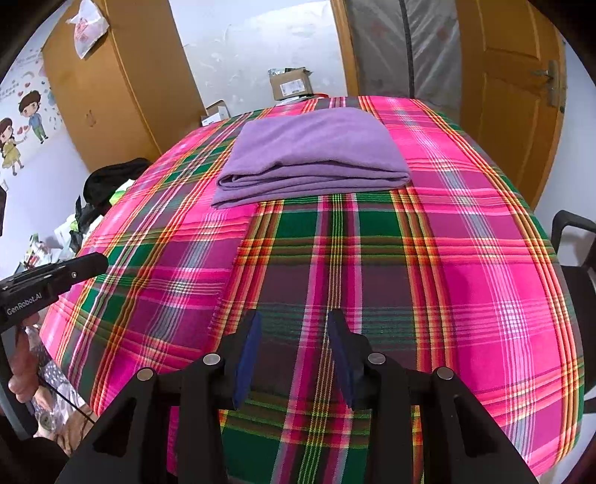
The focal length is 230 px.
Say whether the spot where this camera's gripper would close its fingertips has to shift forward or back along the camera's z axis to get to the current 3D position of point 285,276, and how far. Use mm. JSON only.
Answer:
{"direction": "forward", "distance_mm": 51}

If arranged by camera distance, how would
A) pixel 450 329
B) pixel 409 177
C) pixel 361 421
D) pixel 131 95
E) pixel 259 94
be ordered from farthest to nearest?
pixel 259 94, pixel 131 95, pixel 409 177, pixel 450 329, pixel 361 421

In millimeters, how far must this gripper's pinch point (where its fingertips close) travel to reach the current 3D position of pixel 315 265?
62

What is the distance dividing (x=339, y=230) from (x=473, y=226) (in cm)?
13.5

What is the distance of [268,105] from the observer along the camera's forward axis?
1216 millimetres

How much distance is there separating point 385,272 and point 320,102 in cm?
55.3

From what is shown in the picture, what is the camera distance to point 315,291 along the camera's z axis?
167 mm

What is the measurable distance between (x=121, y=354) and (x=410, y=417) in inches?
9.09

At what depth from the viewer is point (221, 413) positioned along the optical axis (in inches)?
4.62

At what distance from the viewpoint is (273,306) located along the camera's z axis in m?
0.165

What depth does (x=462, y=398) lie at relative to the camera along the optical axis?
0.050 metres

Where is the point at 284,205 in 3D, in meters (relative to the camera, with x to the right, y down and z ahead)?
(-0.013, -0.053, 0.239)

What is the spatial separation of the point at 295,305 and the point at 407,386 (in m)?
0.109

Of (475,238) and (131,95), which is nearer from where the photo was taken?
(475,238)

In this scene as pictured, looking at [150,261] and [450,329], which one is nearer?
[450,329]

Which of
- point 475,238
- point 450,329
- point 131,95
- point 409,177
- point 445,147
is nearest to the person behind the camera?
point 450,329

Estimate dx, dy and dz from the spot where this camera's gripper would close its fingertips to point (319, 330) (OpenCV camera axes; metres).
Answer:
(0.013, 0.013, 0.017)

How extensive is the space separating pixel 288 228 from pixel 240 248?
4.9cm

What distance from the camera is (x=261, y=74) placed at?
1.054m

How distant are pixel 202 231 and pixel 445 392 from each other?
0.254m

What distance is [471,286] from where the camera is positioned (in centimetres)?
13.9

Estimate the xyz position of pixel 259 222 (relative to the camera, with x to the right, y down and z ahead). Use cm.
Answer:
(-3.9, -3.4, 22.9)

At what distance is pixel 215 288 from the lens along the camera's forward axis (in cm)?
18.5

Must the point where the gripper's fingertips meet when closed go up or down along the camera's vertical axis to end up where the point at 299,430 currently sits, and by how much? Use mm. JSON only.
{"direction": "down", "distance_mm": 66}

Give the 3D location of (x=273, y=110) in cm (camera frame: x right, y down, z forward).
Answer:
(-6.9, -41.6, 55.9)

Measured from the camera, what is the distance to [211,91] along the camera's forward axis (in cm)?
116.8
